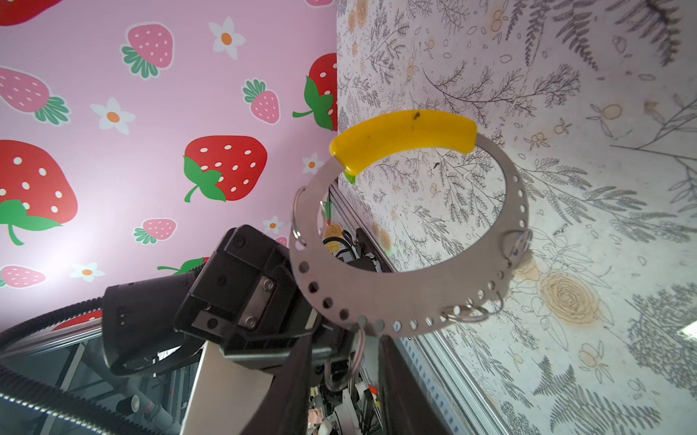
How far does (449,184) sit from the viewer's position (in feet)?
0.924

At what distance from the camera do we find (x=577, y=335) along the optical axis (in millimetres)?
188

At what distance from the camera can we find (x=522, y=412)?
25.0 centimetres

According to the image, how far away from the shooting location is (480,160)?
0.237 meters

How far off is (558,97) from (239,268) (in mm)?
242

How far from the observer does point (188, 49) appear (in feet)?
1.521

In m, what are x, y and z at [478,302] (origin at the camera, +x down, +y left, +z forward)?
(0.042, -0.066, 0.121)

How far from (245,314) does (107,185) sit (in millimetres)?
607

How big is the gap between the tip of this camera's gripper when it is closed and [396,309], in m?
0.032

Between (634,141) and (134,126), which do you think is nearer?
(634,141)

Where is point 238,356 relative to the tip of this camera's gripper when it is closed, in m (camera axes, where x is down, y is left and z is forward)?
(0.021, 0.055, 0.034)

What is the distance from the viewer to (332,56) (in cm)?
56.2

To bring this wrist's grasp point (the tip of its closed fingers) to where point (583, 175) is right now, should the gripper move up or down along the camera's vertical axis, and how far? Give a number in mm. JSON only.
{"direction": "up", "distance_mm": 73}

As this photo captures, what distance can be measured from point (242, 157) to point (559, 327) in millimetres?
625

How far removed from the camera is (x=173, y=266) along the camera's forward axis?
26.89 inches

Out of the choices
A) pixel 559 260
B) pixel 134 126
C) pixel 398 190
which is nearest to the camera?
pixel 559 260

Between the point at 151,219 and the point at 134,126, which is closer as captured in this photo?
the point at 134,126

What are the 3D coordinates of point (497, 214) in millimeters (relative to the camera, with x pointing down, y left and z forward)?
(2, -146, 233)

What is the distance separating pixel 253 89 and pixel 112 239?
0.478 metres

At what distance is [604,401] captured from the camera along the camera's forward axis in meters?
0.181

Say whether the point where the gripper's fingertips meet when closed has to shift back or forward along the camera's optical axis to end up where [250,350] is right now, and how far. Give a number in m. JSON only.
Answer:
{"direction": "forward", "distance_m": 0.030}

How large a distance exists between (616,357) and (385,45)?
382 mm

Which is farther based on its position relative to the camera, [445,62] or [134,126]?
[134,126]

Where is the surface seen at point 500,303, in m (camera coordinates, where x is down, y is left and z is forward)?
(0.085, -0.155, 0.242)

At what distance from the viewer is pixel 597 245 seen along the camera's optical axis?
16.6 centimetres

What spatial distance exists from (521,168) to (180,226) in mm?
719

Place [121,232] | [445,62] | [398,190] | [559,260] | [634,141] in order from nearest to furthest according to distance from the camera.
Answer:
1. [634,141]
2. [559,260]
3. [445,62]
4. [398,190]
5. [121,232]
